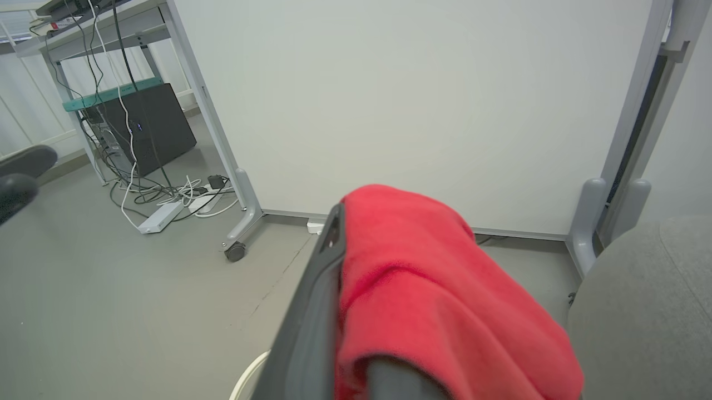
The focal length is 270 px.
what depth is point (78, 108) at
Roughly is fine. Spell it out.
fifty-three inches
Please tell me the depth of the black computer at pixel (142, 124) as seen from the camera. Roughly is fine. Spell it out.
sixty-three inches
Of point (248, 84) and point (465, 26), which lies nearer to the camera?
point (465, 26)
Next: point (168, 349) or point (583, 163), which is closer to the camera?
point (583, 163)
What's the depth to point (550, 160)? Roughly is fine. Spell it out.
twenty-two inches
